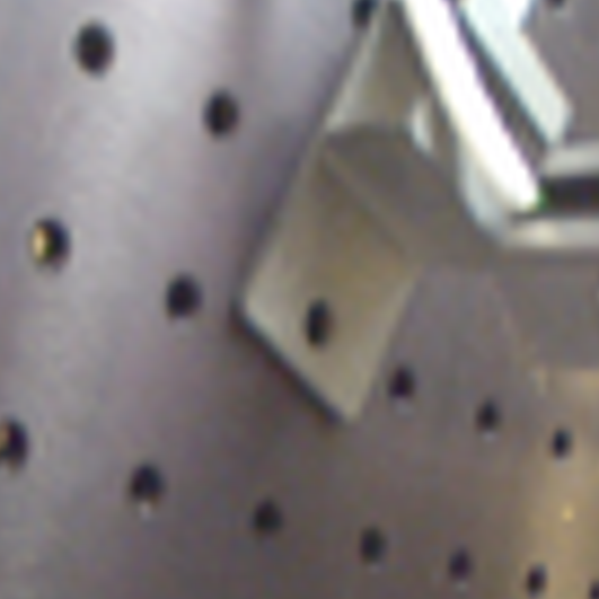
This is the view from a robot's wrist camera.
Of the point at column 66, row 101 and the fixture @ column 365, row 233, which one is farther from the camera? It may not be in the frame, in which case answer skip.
The fixture @ column 365, row 233
